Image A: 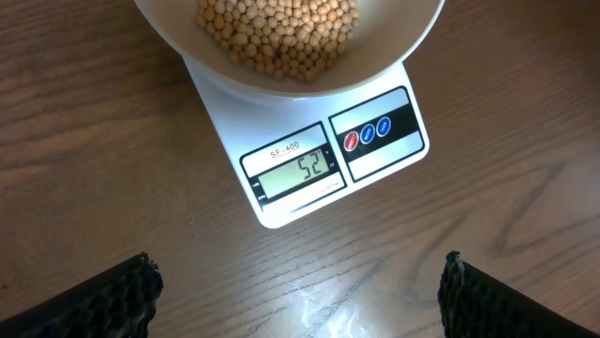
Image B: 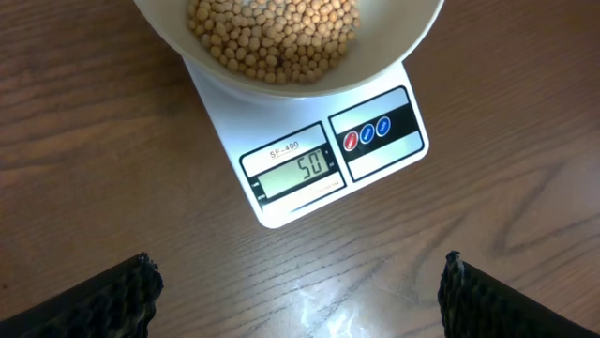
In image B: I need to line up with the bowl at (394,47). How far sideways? My estimate is 5.1 cm right.
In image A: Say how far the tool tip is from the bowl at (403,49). Something like 12.6 cm.
